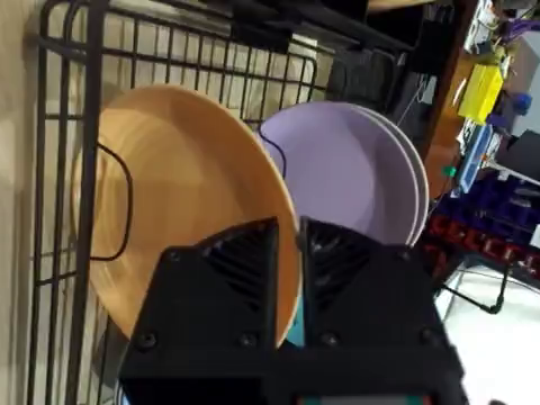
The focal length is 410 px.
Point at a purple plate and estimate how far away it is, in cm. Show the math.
Location: (350, 179)
Edges: (269, 141), (418, 190)
Span in the image = √((418 − 269)² + (190 − 141)²) = 157 px
Real span ≈ 14.3 cm
Distance = focal length × real span / span in the image = 410 × 14.3 / 157 = 37.3 cm
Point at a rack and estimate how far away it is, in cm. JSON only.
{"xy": [115, 48], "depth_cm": 26.9}
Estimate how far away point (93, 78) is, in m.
0.168
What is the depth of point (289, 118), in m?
0.380
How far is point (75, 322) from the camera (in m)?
0.205
